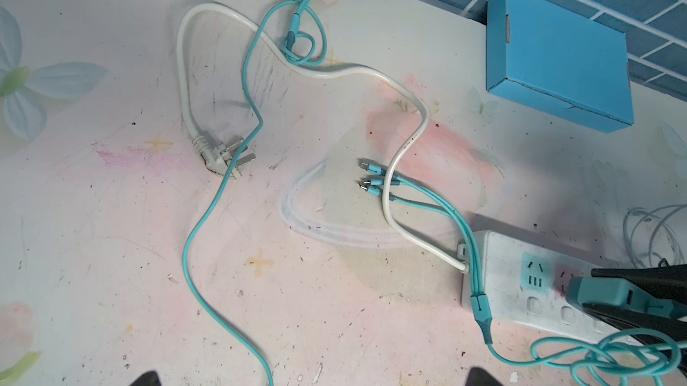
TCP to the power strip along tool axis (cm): 17.9
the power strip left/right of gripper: right
